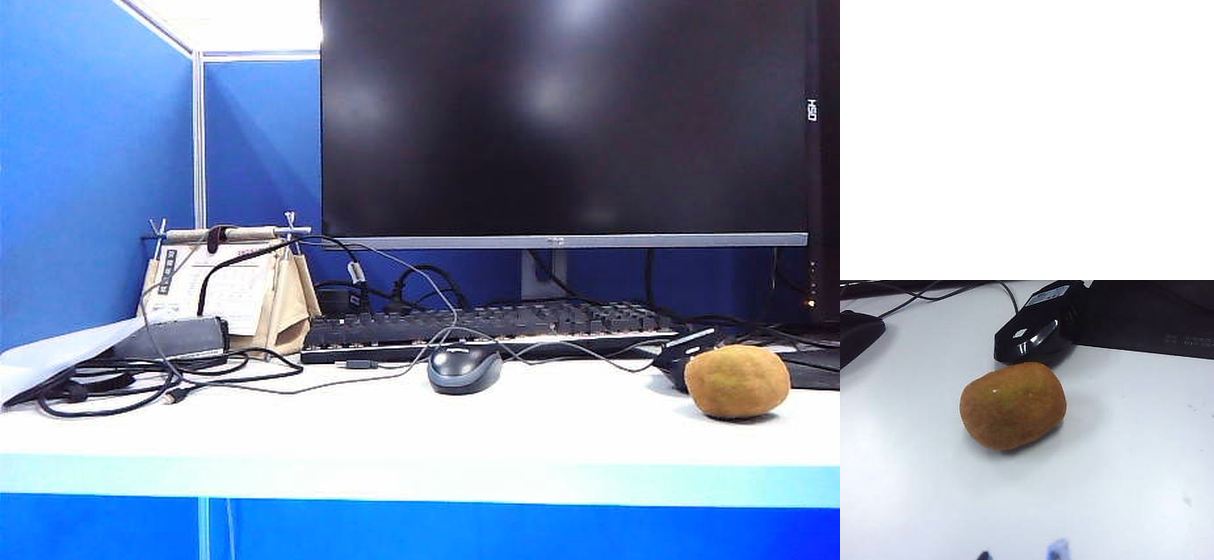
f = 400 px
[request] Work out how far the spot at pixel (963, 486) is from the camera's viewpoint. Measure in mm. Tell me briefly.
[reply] It's about 269 millimeters away.
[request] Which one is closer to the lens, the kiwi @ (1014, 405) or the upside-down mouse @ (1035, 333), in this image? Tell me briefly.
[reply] That's the kiwi.
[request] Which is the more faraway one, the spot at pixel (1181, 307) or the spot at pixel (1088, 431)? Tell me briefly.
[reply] The spot at pixel (1181, 307), by depth.
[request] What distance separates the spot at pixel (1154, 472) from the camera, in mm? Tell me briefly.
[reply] Approximately 255 millimeters.
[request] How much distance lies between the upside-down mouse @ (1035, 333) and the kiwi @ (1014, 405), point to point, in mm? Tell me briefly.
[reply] Best guess: 84 millimeters.
